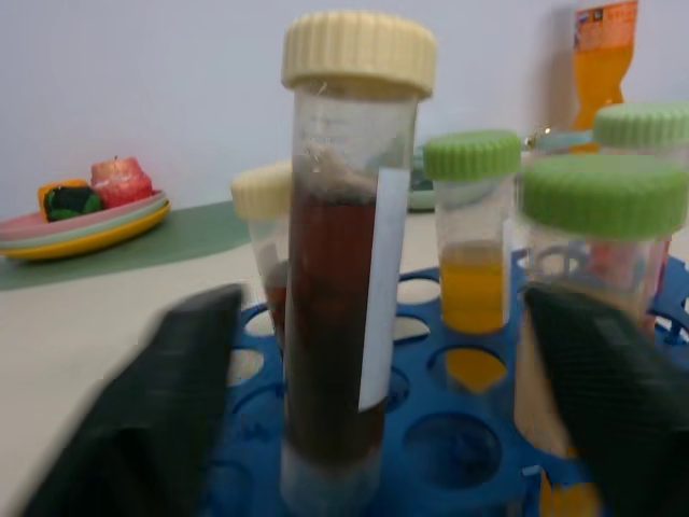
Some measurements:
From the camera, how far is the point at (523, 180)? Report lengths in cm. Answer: 9.6 cm
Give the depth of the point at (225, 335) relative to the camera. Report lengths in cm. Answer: 8.8 cm
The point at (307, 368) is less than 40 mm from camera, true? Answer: no
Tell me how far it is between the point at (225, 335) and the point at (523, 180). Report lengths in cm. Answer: 7.4 cm
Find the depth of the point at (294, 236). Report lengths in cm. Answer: 9.7 cm
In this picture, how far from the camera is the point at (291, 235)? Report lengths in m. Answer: 0.099 m
